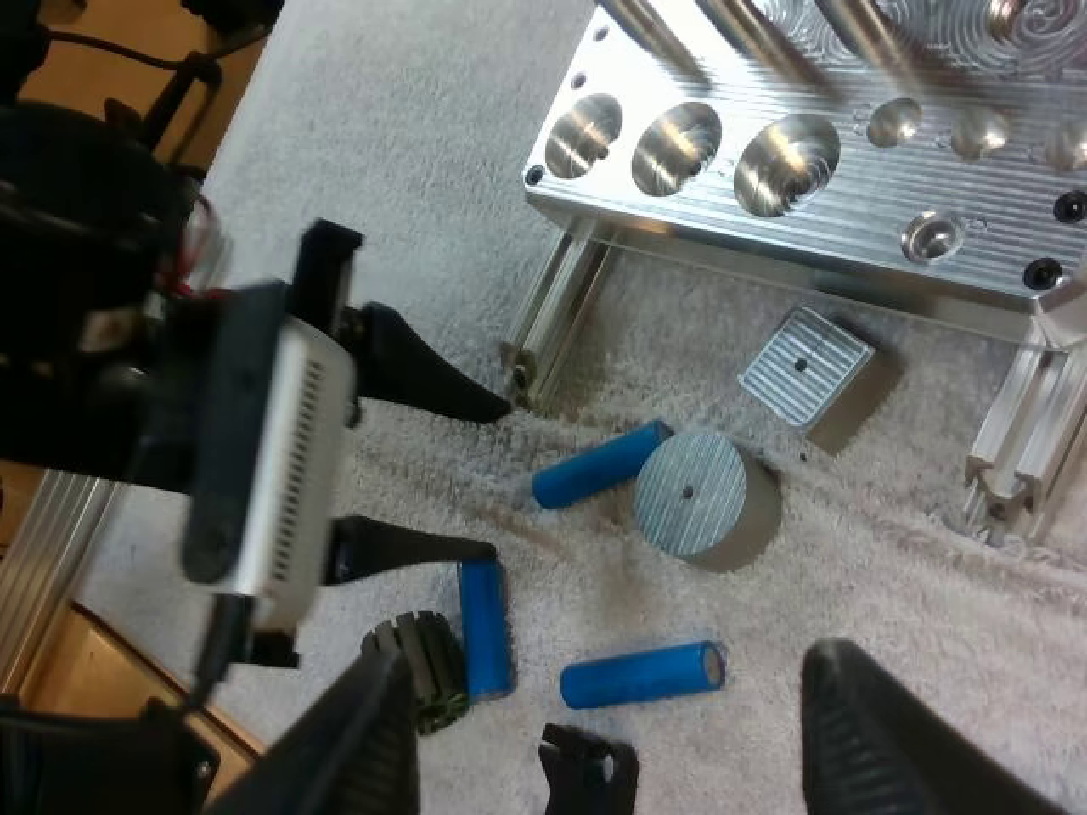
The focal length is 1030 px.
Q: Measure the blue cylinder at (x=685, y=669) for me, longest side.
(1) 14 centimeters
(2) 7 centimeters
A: (2)
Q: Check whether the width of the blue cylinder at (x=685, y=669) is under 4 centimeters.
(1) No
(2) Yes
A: (2)
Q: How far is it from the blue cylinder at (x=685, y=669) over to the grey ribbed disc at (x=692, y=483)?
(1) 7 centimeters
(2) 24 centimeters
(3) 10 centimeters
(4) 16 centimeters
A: (1)
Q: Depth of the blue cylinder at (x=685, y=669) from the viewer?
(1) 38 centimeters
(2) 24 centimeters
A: (1)
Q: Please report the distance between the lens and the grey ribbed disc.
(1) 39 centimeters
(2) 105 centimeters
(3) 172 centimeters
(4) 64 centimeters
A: (1)
